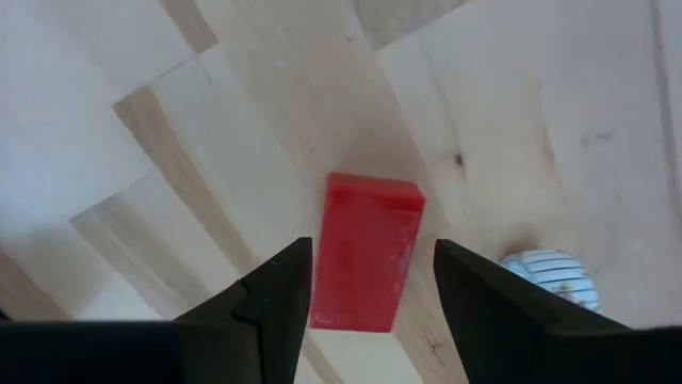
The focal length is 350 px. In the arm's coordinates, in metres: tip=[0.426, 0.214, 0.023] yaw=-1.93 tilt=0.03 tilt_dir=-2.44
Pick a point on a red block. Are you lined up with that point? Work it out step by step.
Red block: at (366, 254)
Going straight down, the gripper lands at: (371, 232)
Error right in the picture ~ -0.002 m
Error up in the picture ~ -0.009 m
Picture right, in the arm's axes = (cos(yaw), sin(yaw)) = (cos(-1.93), sin(-1.93)) = (-0.352, -0.936)
Picture up, in the arm's axes = (-sin(yaw), cos(yaw)) = (0.936, -0.352)
Move = error right * picture right + error up * picture up = -0.002 * (-0.352, -0.936) + (-0.009) * (0.936, -0.352) = (-0.008, 0.005) m
New position = tip + move = (0.426, 0.214) + (-0.008, 0.005) = (0.418, 0.219) m
Length of the move = sqrt((-0.008)**2 + 0.005**2) = 0.009 m
Lined up (within 0.02 m)? 0.009 < 0.02, so yes
